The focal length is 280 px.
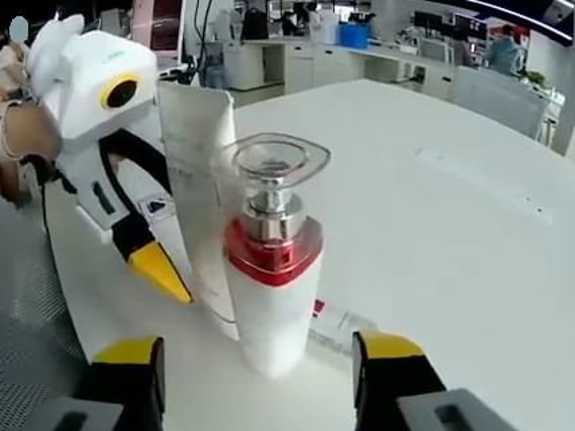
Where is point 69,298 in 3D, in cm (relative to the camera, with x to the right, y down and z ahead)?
(-22.4, 8.9, 22.0)

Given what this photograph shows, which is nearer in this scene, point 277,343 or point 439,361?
point 277,343

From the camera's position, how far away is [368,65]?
263.0 centimetres

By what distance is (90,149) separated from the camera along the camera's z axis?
0.153 m

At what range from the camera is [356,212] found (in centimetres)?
34.3

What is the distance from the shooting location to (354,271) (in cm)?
26.9

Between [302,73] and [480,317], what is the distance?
9.626 feet

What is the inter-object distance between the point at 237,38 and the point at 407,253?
3599mm

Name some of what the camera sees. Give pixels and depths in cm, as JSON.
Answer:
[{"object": "white table", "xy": [477, 239], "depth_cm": 30.3}, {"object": "pump bottle", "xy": [273, 259], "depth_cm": 11.1}]

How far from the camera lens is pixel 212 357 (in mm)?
196

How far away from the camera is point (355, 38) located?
234.0cm

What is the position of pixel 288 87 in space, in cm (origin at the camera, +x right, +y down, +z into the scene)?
(2.9, -140.9, 290.7)

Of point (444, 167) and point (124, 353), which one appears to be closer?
point (124, 353)

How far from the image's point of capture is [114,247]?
284 mm

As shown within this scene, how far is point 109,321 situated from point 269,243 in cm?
20.2

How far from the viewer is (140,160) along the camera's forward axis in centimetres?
18.6

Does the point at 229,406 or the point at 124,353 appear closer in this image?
the point at 124,353

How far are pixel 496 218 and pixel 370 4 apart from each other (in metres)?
5.452
